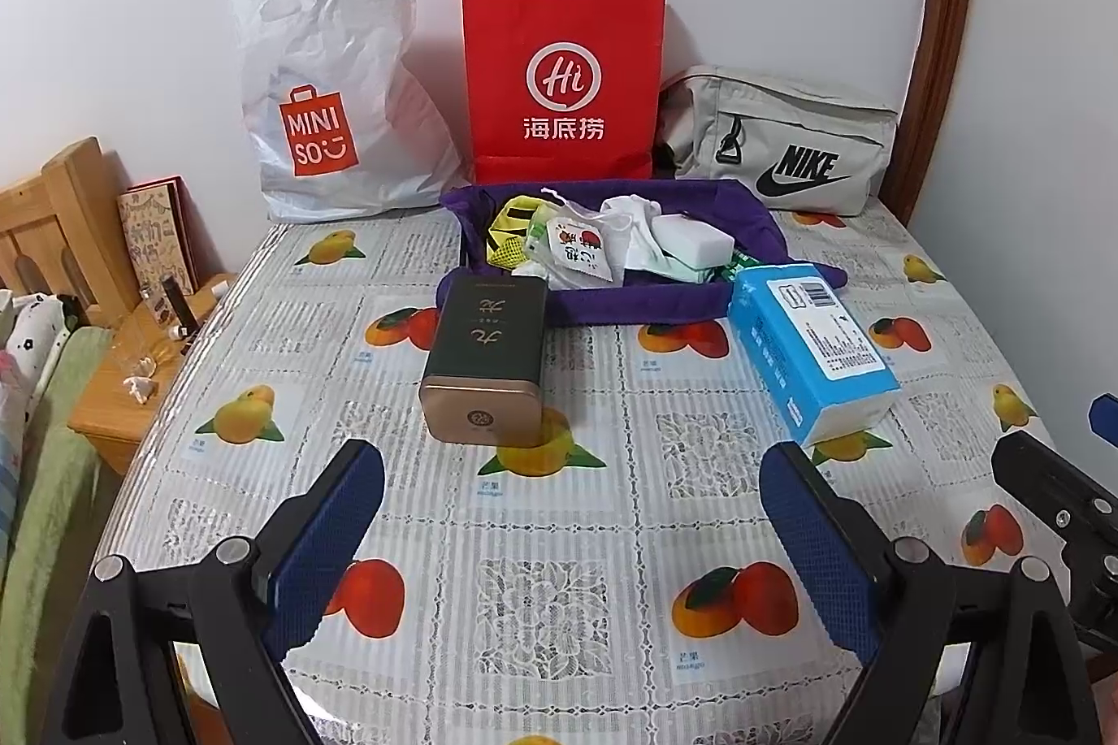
> Hauling the grey Nike pouch at (782, 141) over to the small drawstring pouch at (575, 247), which side of the grey Nike pouch at (782, 141) is the trailing side, left or right?
right
> If the wrist camera were rolled a full turn about its viewing axis before the shot, which side of the small drawstring pouch at (575, 247) would the blue tissue pack appear on, right or left?
right
> If the true camera distance of the blue tissue pack were mistakenly recorded as the distance of the grey Nike pouch at (782, 141), would the recorded value for the grey Nike pouch at (782, 141) be too low or too high?
too low
